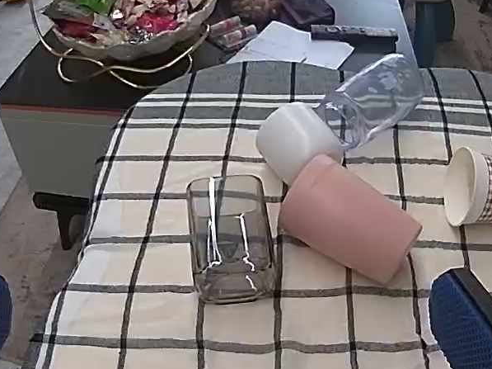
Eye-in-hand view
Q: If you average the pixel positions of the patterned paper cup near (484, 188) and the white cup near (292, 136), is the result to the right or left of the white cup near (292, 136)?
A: right
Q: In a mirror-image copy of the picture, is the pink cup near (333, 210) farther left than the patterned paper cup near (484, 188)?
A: no
